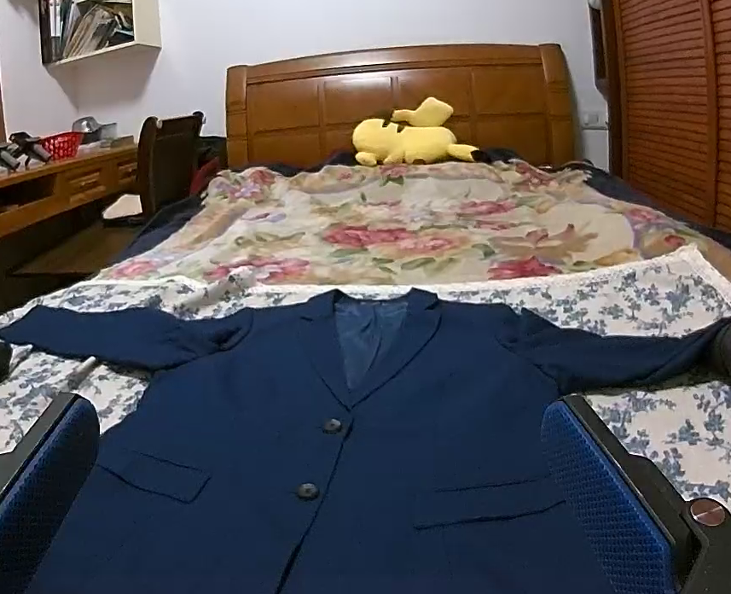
Can you tell how far the spot at (498, 76) is from the camera? [metres] Tell me briefly.
Approximately 1.89 m.
Work out how far the spot at (452, 4) is from the camera's viewpoint. [metres] Tell me briefly.
Its depth is about 1.88 m.
How far is the spot at (284, 142) from me, looking through this camera? [metres] Tell me briefly.
Approximately 2.01 m.
Which is closer to where the photo was taken from, the spot at (293, 411) or the spot at (118, 181)? Tell me briefly.
I'd say the spot at (293, 411).
Next, the distance between the spot at (452, 4) and the spot at (118, 181). [metres] Tell me briefly.
That's roughly 1.49 m.
Guess how far the spot at (672, 520) is from the lens. [metres] Tell me briefly.
Looks like 0.07 m.
Between the spot at (251, 7) and the spot at (672, 520), what's the distance? [metres] Tell me briefly.
Best guess: 2.29 m.
